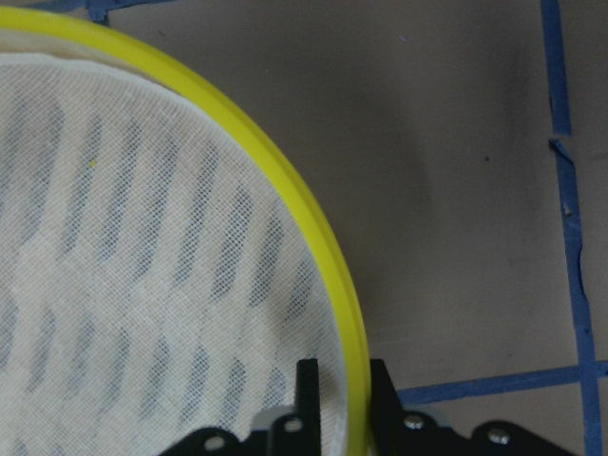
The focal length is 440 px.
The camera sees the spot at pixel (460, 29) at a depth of 0.238 metres.
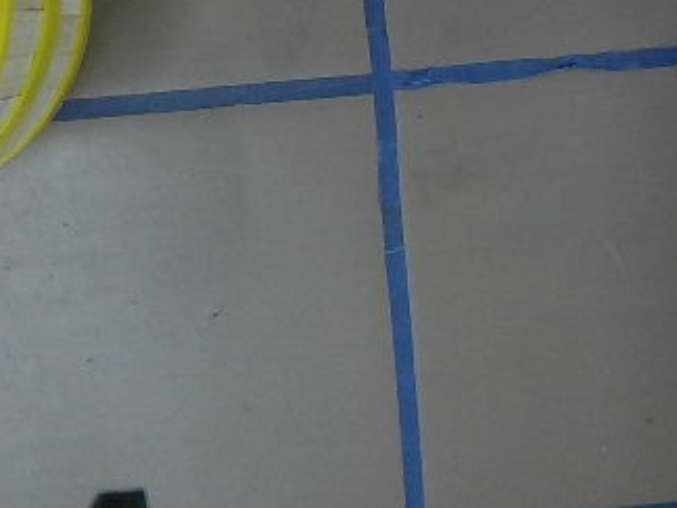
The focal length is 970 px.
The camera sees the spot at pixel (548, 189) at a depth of 0.482 metres.
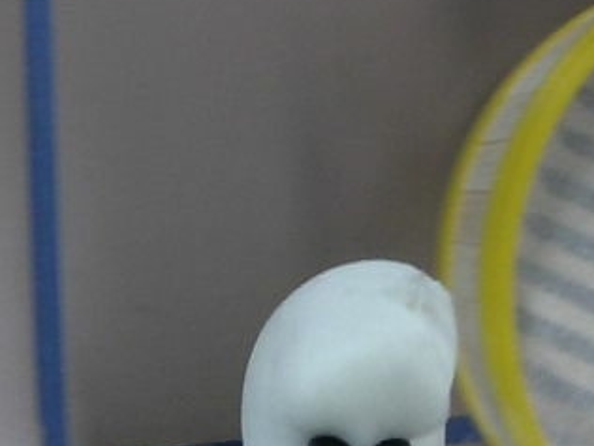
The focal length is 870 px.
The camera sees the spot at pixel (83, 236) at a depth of 0.319 metres.
